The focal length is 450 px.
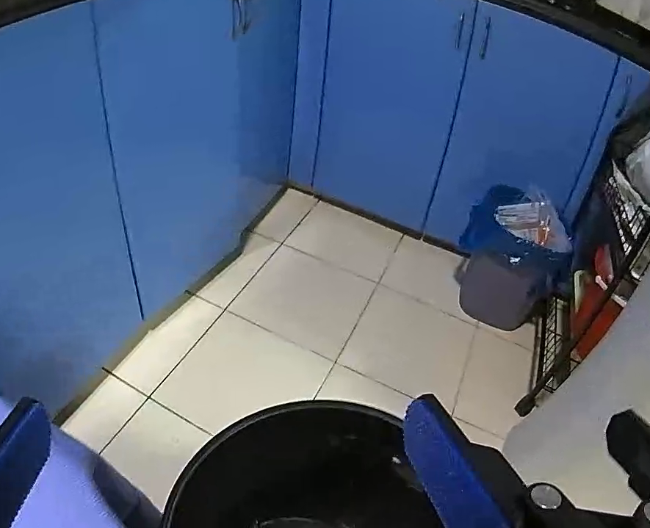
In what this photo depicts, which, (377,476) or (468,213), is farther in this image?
(468,213)

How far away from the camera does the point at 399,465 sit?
347 millimetres

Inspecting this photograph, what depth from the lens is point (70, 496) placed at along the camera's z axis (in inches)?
7.17

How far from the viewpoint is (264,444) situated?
13.14 inches

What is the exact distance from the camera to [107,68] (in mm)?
564

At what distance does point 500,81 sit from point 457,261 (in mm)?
548

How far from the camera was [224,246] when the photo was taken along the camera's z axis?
44.74 inches

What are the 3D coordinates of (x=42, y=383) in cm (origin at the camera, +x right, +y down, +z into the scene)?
(-49.1, 21.4, 66.7)

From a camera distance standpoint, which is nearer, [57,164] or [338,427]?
[338,427]

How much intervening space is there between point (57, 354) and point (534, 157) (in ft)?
3.821

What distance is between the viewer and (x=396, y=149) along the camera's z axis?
1223mm

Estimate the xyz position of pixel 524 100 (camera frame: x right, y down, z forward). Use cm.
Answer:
(50.5, -39.2, 98.7)

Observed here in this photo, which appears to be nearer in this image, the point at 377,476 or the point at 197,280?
the point at 377,476

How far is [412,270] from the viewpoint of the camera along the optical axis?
1.268 m

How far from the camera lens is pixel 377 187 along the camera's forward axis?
1322mm

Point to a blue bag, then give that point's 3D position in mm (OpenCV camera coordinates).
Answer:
[485, 224], at (395, -97, 1057)

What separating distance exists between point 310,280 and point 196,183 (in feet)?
1.339

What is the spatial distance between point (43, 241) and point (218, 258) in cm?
57.5

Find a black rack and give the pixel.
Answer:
(618, 252)
